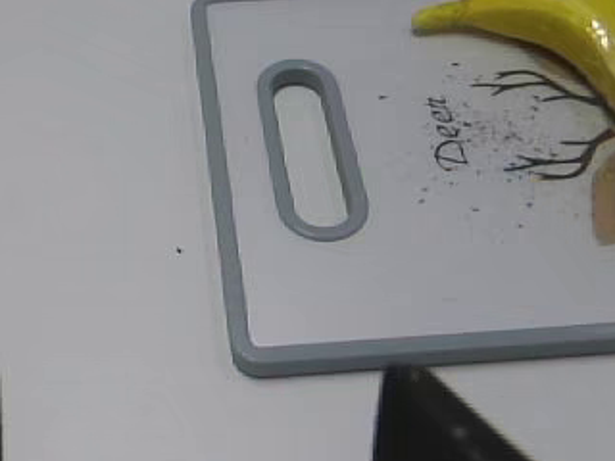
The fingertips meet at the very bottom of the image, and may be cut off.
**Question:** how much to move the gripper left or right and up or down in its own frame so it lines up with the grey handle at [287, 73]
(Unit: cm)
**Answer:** right: 5.3 centimetres; down: 3.9 centimetres

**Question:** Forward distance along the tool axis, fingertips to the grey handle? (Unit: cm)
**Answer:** about 35.4 centimetres

